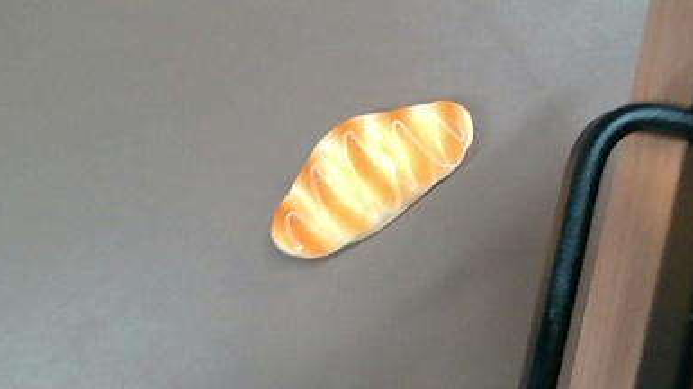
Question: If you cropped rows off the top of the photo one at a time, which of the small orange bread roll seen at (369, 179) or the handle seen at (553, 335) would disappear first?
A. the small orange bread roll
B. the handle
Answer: A

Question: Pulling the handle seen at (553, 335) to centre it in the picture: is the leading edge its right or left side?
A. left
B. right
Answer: A

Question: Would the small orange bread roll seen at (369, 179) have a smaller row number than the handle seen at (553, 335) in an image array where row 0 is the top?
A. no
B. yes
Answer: B

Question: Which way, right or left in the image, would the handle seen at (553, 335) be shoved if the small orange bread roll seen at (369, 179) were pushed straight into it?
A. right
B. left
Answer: A

